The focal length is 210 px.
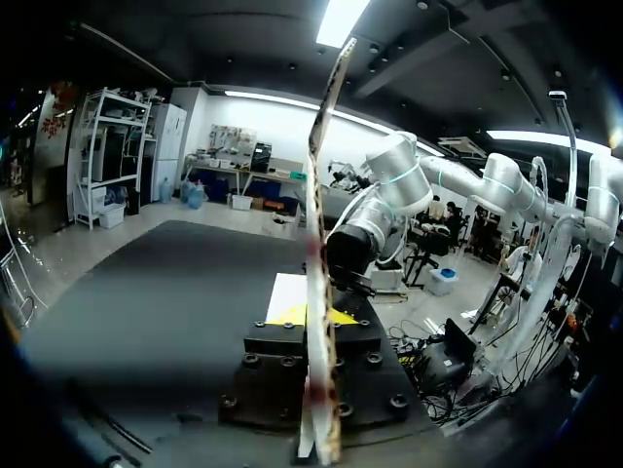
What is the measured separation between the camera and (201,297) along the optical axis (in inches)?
13.45

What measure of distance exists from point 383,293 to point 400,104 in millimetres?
4439

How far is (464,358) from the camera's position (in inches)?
26.14

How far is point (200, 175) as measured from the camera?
3.931 meters

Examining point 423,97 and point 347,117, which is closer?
point 423,97

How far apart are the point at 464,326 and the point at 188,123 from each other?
19.209ft

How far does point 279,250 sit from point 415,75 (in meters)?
3.873

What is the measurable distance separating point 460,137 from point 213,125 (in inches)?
221.75

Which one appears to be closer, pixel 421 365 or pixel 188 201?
pixel 421 365

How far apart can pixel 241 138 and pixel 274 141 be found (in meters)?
0.811

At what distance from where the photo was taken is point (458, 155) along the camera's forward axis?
176.85 inches

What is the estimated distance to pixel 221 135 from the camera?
4.256m

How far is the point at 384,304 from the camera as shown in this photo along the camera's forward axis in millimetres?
1794

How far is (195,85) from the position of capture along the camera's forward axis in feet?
10.821

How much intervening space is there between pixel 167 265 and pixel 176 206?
11.810 ft

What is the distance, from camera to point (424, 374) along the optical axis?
0.780 meters

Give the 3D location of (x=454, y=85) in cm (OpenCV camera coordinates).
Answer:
(244.0, -248.2, 226.2)

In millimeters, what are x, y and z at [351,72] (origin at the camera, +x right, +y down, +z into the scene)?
(784, -3160, 3239)

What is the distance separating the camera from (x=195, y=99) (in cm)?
339.0

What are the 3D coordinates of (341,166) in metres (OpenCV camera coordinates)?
(0.664, -1.481, 4.694)

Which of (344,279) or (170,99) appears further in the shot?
(170,99)

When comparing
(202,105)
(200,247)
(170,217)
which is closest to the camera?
(200,247)

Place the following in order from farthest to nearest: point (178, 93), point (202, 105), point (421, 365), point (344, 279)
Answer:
point (202, 105) > point (178, 93) > point (421, 365) > point (344, 279)
